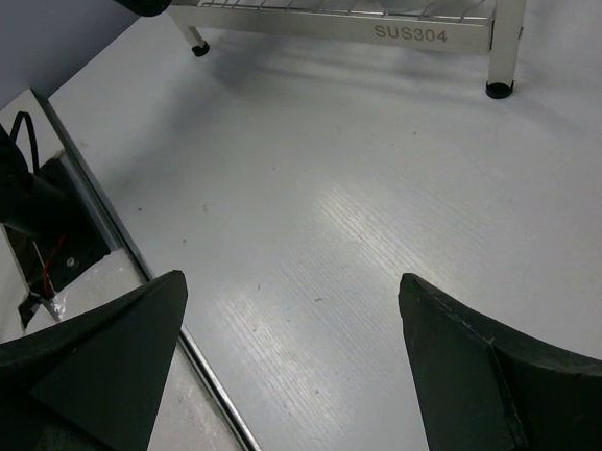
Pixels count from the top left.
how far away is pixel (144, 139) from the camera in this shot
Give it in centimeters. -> 51.8cm.
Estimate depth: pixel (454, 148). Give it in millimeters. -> 367mm.
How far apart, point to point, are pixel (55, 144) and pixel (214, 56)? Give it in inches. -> 9.9in.
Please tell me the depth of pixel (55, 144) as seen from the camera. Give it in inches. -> 22.3in.
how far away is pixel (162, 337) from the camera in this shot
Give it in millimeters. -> 126mm.
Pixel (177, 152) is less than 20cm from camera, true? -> No.
